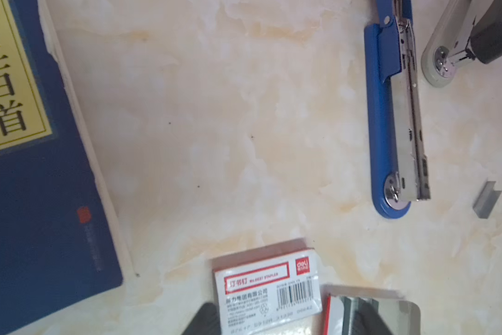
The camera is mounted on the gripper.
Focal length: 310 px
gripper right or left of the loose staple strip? left
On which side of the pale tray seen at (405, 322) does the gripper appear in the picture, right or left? left
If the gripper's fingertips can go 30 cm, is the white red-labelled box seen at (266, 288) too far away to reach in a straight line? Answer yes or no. no
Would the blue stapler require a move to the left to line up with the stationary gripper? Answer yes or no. yes
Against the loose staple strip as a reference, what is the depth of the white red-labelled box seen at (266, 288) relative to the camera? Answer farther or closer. closer
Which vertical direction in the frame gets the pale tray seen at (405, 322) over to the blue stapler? up
